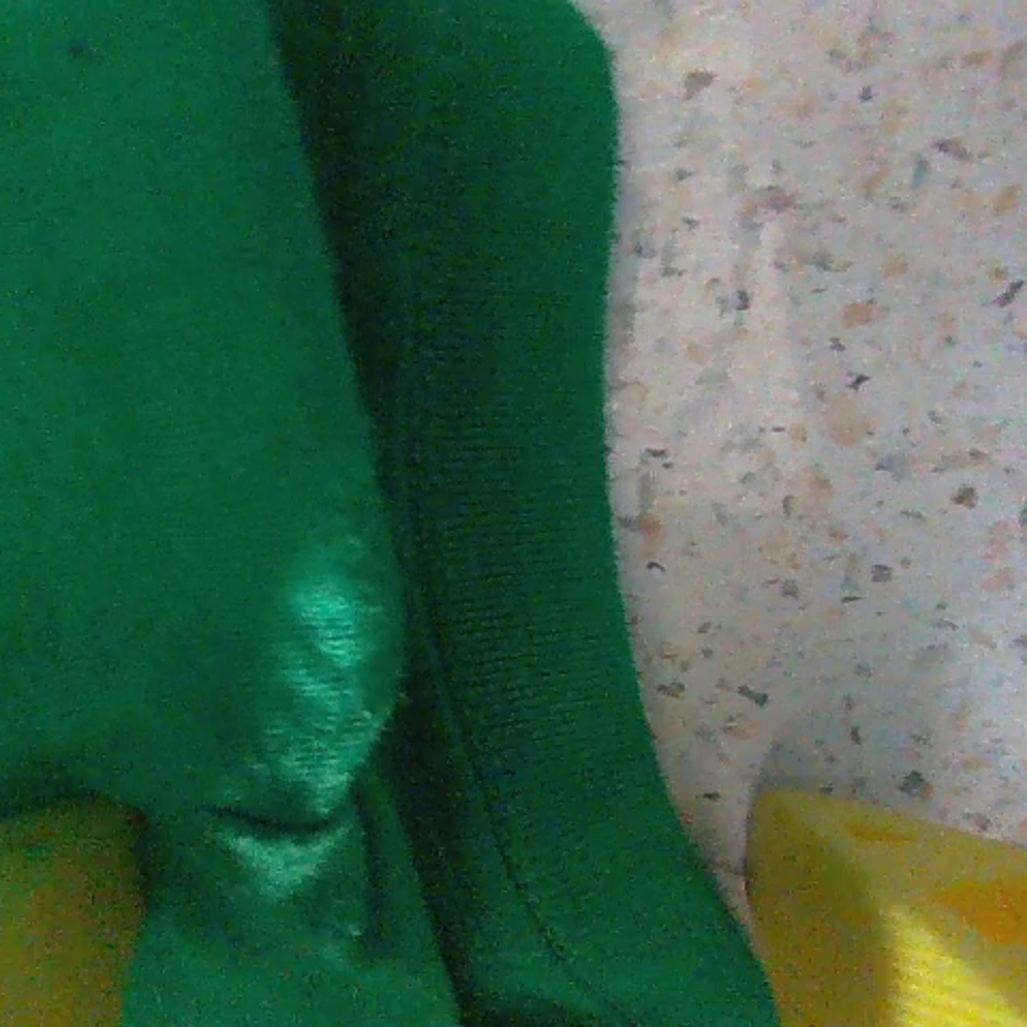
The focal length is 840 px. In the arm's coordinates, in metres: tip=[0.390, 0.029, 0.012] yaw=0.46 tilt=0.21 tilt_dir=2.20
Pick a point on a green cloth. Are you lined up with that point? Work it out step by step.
Green cloth: pixel (176, 471)
Spot straight below the gripper: (445, 833)
Gap right in the picture ≈ -0.023 m
Gap up in the picture ≈ 0.043 m
Picture right, in the arm's axes = (cos(yaw), sin(yaw)) = (cos(0.46), sin(0.46)) = (0.896, 0.444)
Picture up, in the arm's axes = (-sin(yaw), cos(yaw)) = (-0.444, 0.896)
Move = gap right · picture right + gap up · picture up = -0.023 · (0.896, 0.444) + 0.043 · (-0.444, 0.896) = (-0.040, 0.028) m
Target = tip + move = (0.390, 0.029) + (-0.040, 0.028) = (0.350, 0.057) m
Length of the move = √((-0.040)² + 0.028²) = 0.049 m
Lined up (within 0.02 m)? 0.049 ≥ 0.02, so no
